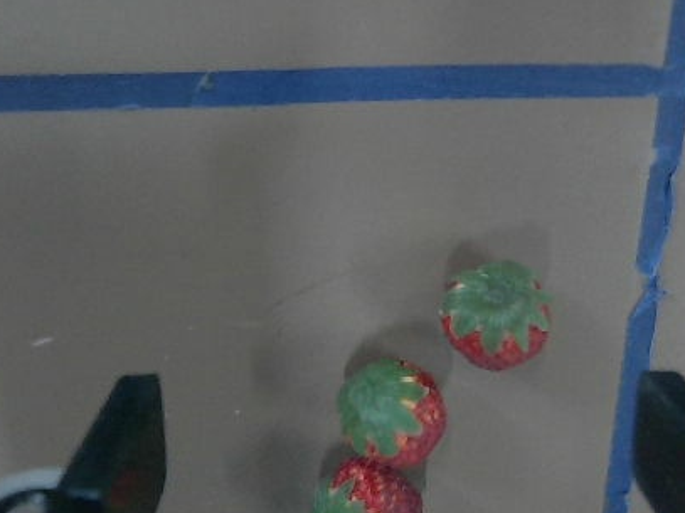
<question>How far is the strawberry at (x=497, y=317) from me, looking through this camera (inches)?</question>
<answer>9 inches</answer>
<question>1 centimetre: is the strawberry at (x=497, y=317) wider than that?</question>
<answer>yes</answer>
